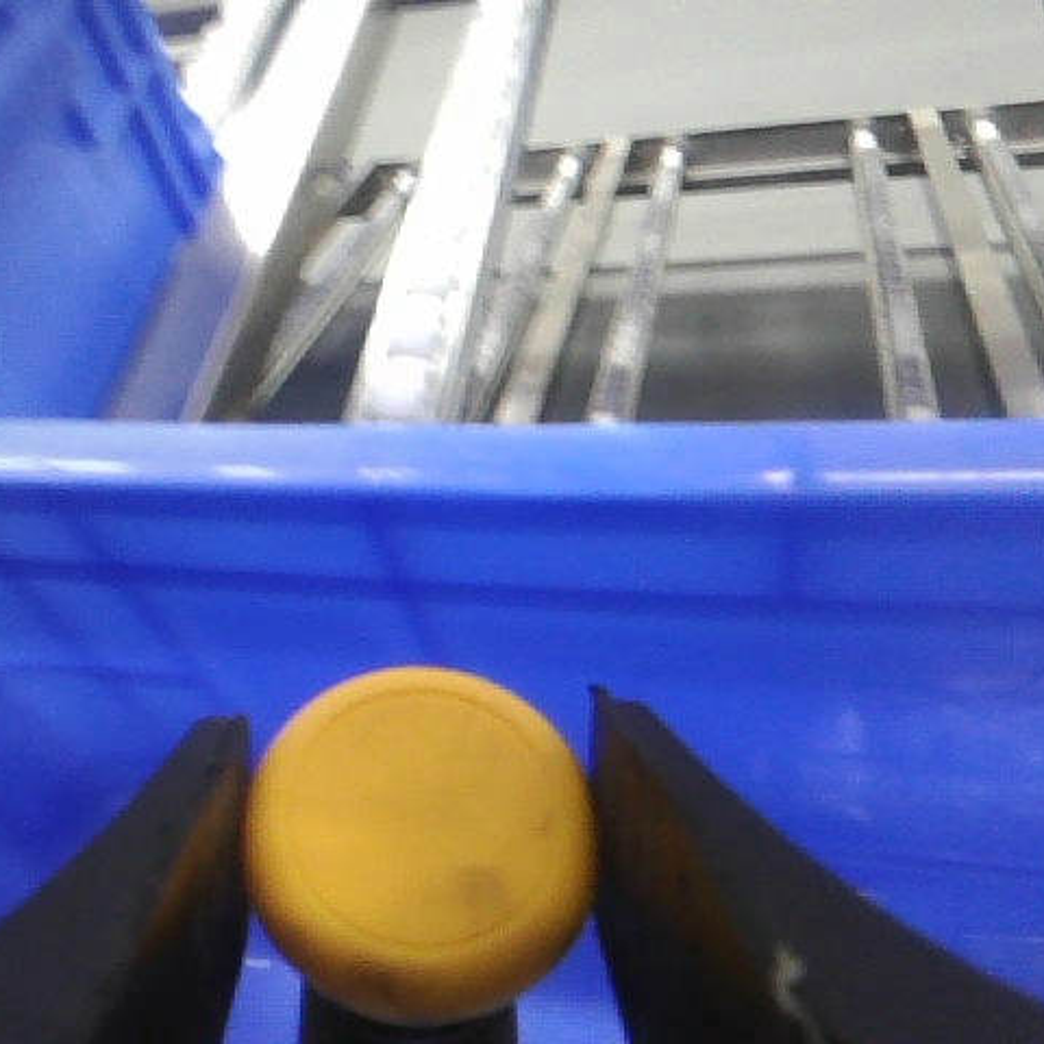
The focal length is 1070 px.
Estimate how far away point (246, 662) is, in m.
0.250
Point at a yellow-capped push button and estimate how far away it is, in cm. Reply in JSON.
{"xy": [423, 831], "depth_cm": 10.9}
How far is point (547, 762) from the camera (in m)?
0.116
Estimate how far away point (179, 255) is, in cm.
49.0
